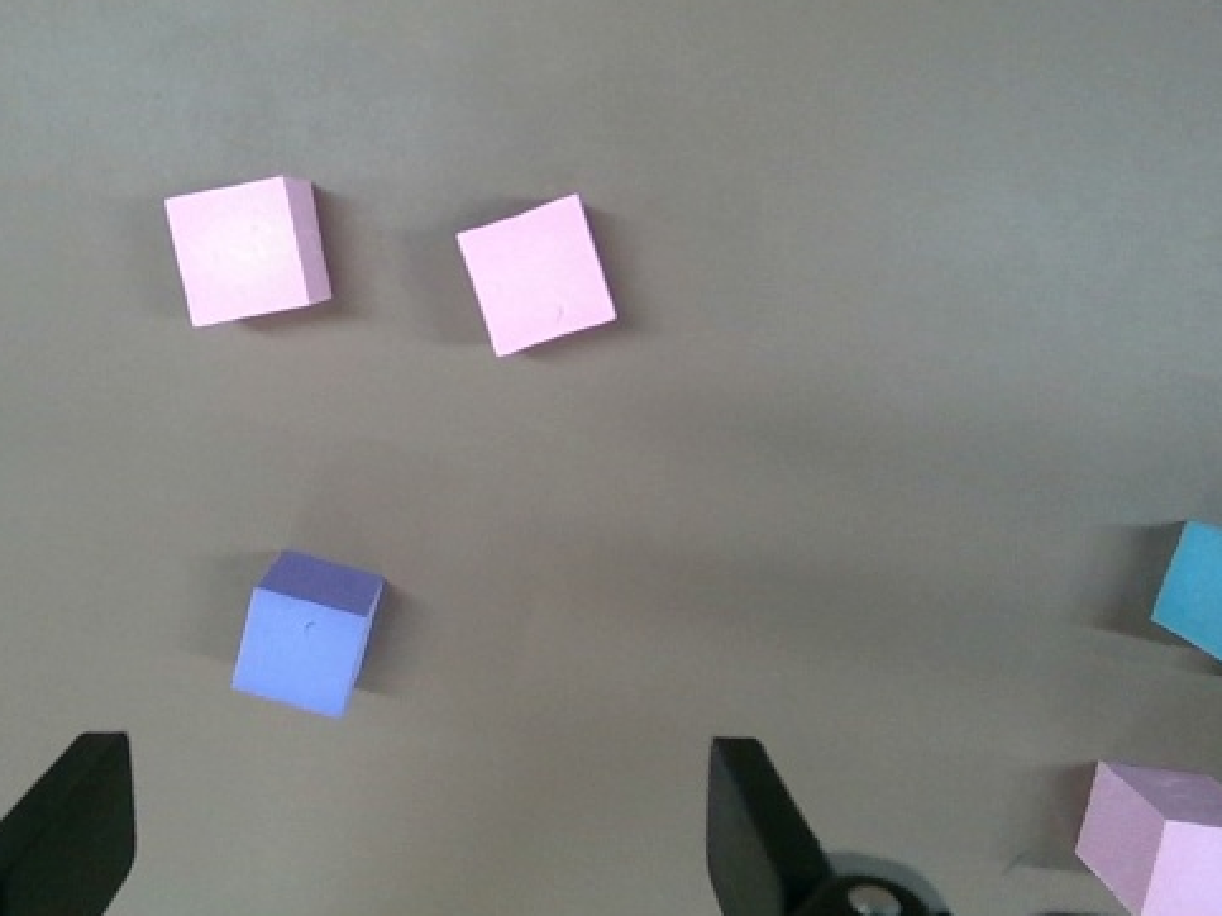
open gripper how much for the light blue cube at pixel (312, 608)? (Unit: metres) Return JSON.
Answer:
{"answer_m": 0.062}
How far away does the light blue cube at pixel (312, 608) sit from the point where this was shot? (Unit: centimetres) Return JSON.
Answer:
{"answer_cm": 50.6}
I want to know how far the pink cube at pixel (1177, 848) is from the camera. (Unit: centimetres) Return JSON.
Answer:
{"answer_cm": 50.0}
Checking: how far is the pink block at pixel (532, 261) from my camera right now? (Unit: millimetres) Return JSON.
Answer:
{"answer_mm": 467}
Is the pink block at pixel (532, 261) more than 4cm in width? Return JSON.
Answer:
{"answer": true}
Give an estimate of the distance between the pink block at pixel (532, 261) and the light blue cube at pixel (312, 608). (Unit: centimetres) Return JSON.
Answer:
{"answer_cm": 20.9}
